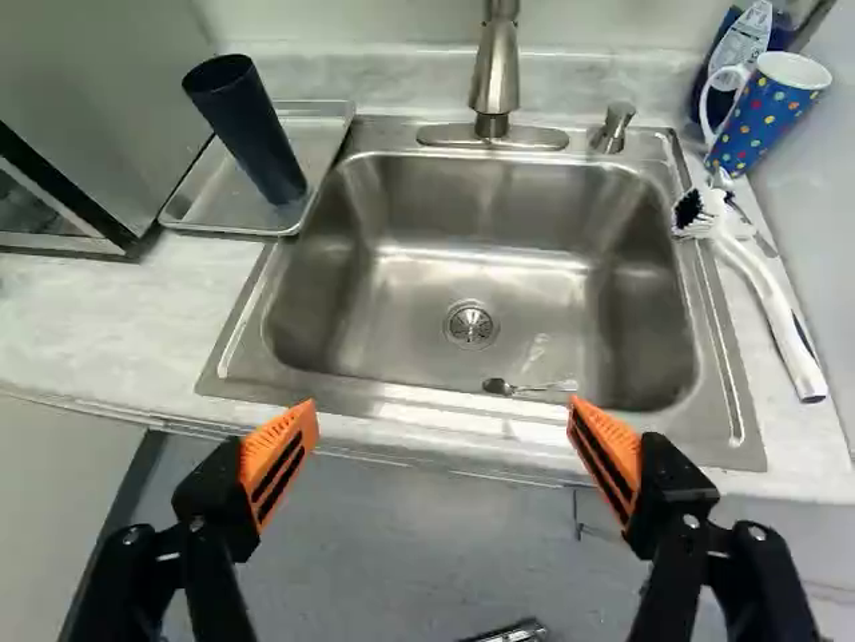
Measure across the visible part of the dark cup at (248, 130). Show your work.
Physical span ≈ 7.6 cm
Edges: (226, 147), (274, 112)
Apparent span = √((274 − 226)² + (147 − 112)²) = 59 px
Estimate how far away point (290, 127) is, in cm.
59.5
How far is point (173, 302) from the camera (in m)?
0.433
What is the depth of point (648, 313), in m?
0.463
